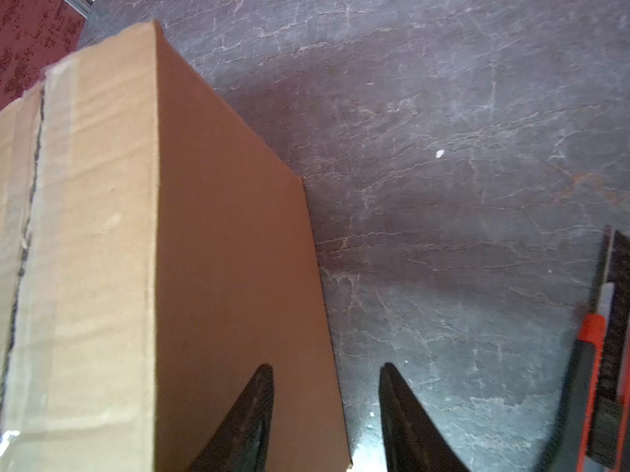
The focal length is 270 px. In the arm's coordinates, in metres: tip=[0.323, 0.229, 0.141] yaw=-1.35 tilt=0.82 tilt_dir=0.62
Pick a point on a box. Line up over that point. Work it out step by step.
Box: at (112, 245)
Spot straight below the gripper: (381, 341)
Error right in the image ~ -0.060 m
Error up in the image ~ 0.042 m
Image right, in the arm's axes = (cos(yaw), sin(yaw)) = (cos(-1.35), sin(-1.35)) = (0.219, -0.976)
Image up, in the arm's axes = (-sin(yaw), cos(yaw)) = (0.976, 0.219)
Move = error right * image right + error up * image up = -0.060 * (0.219, -0.976) + 0.042 * (0.976, 0.219) = (0.028, 0.068) m
Goal = tip + move = (0.323, 0.229) + (0.028, 0.068) = (0.351, 0.297) m
Distance to move = sqrt(0.028**2 + 0.068**2) = 0.074 m
Already lined up (within 0.02 m)? 0.074 >= 0.02, so no
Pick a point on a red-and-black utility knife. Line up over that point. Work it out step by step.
Red-and-black utility knife: at (615, 347)
Spot straight below the gripper: (381, 341)
Error right in the image ~ 0.139 m
Error up in the image ~ 0.001 m
Image right, in the arm's axes = (cos(yaw), sin(yaw)) = (cos(-1.35), sin(-1.35)) = (0.219, -0.976)
Image up, in the arm's axes = (-sin(yaw), cos(yaw)) = (0.976, 0.219)
Move = error right * image right + error up * image up = 0.139 * (0.219, -0.976) + 0.001 * (0.976, 0.219) = (0.031, -0.135) m
Goal = tip + move = (0.323, 0.229) + (0.031, -0.135) = (0.354, 0.094) m
Distance to move = sqrt(0.031**2 + (-0.135)**2) = 0.139 m
Already lined up (within 0.02 m)? 0.139 >= 0.02, so no
